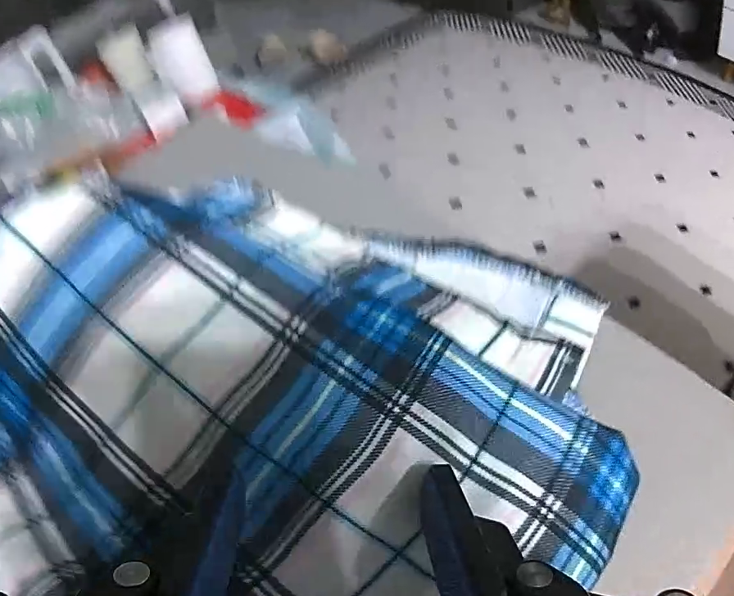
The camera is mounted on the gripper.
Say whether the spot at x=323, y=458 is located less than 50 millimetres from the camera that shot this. No
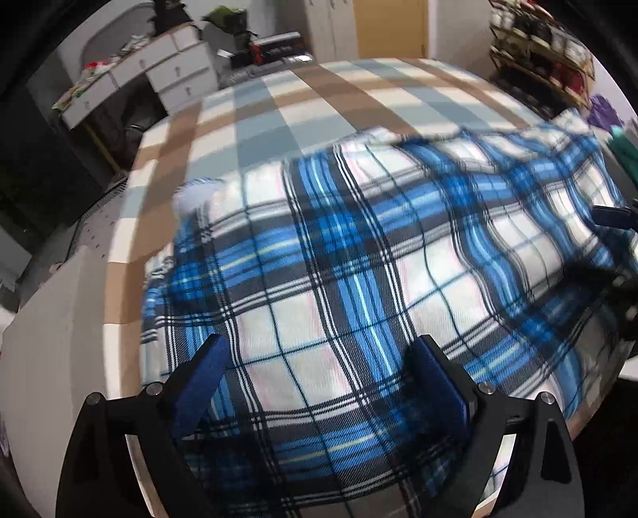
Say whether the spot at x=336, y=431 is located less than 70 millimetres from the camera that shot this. No
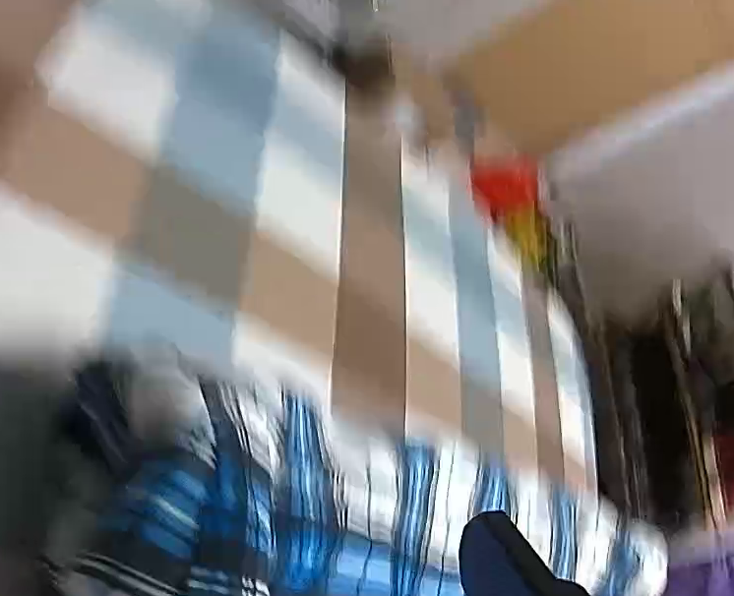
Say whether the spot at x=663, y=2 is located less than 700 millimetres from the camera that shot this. No
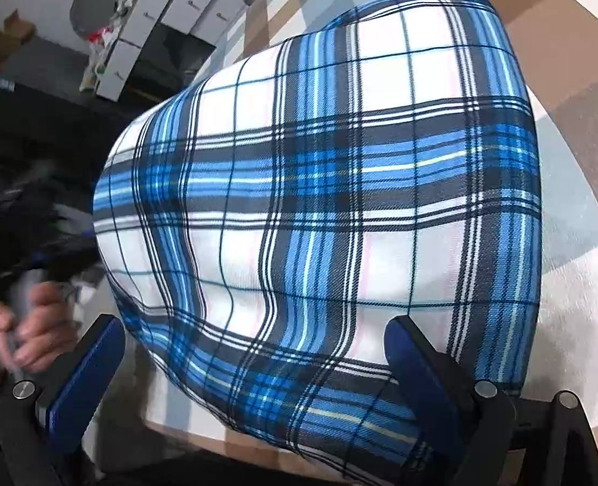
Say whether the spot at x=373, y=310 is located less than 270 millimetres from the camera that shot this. Yes
